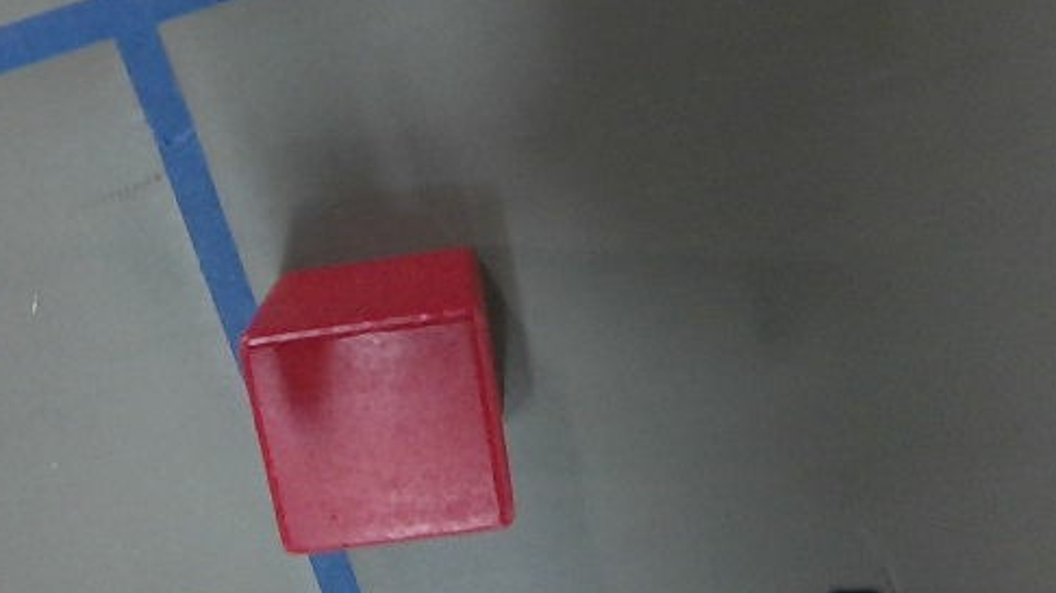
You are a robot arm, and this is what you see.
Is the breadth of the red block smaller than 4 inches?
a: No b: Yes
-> b: Yes
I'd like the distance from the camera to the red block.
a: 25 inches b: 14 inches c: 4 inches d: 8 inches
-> d: 8 inches
